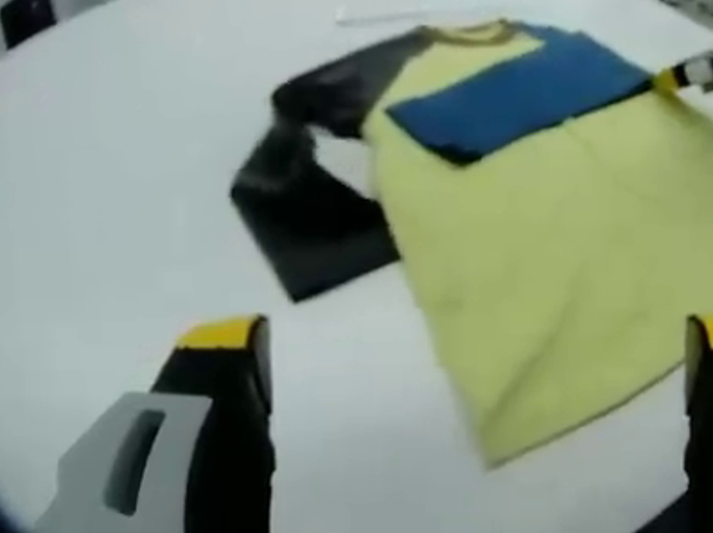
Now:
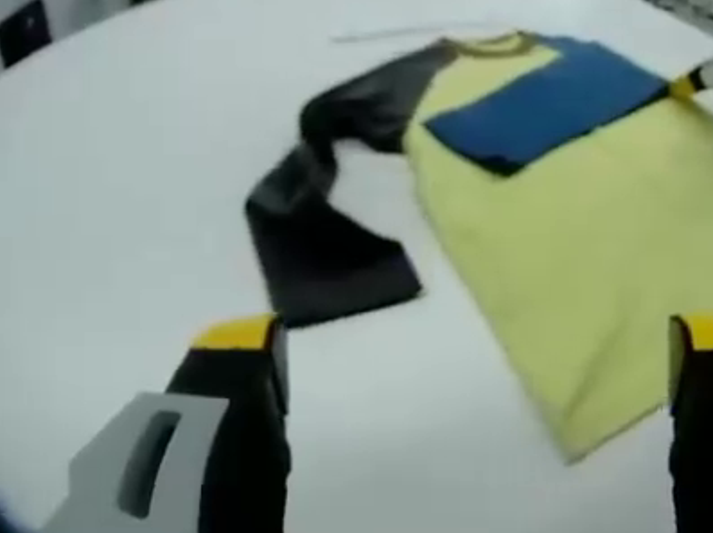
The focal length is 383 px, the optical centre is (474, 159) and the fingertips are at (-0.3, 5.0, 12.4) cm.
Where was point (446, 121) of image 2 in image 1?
[408, 108]
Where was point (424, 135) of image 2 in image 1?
[386, 122]
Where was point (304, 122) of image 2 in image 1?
[277, 106]
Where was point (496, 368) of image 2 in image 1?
[427, 364]
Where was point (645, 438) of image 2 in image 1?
[586, 445]
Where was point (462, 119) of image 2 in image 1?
[425, 107]
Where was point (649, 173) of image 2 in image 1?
[622, 167]
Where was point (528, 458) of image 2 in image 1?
[453, 461]
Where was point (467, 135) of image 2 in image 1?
[427, 123]
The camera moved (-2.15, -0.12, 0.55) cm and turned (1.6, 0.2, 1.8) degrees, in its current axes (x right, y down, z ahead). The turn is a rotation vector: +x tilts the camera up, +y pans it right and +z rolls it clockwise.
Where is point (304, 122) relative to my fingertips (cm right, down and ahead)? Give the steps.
In image 1: (277, 106)
Lens distortion: too large to triangulate
Estimated depth ≈ 29.3 cm
Right of the camera ≈ -14.0 cm
Down from the camera ≈ -3.0 cm
From the fingertips = (right, down, depth) - fingertips = (-14.0, -3.0, 29.3) - (-0.3, 5.0, 12.4) = (-13.7, -8.0, 16.9) cm
Would closing now pinch that exact spot? no
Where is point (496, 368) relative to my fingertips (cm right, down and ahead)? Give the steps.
In image 1: (427, 364)
Lens distortion: too large to triangulate
Estimated depth ≈ 17.1 cm
Right of the camera ≈ 1.1 cm
Down from the camera ≈ 10.5 cm
From the fingertips = (right, down, depth) - fingertips = (1.1, 10.5, 17.1) - (-0.3, 5.0, 12.4) = (1.4, 5.5, 4.7) cm
Would closing now pinch that exact spot? no
